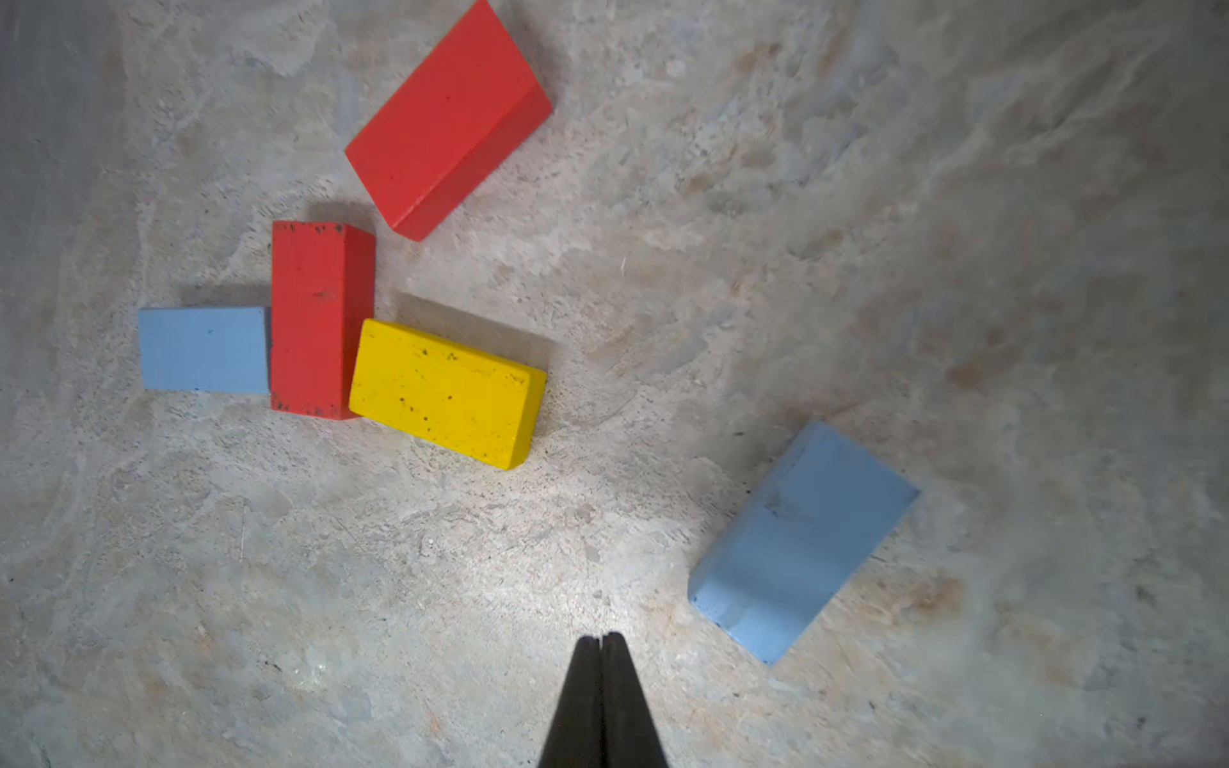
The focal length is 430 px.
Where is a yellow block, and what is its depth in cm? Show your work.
Position in the image: (445, 392)
Edges: (428, 441), (460, 345)
Apparent size = √((460 - 428)² + (441 - 345)²) = 101 px
Real size ≈ 3.1 cm
Distance = focal length · real size / apparent size = 430 · 3.1 / 101 = 13.2 cm
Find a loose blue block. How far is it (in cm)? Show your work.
Position in the image: (801, 538)
Edges: (724, 630), (869, 452)
Apparent size = √((869 - 724)² + (630 - 452)²) = 230 px
Real size ≈ 6.0 cm
Distance = focal length · real size / apparent size = 430 · 6.0 / 230 = 11.2 cm
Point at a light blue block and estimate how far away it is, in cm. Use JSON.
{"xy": [202, 349], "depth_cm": 16.1}
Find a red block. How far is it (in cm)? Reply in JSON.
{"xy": [312, 319], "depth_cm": 14.8}
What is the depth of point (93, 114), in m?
0.183
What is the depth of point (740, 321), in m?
0.129
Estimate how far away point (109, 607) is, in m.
0.209
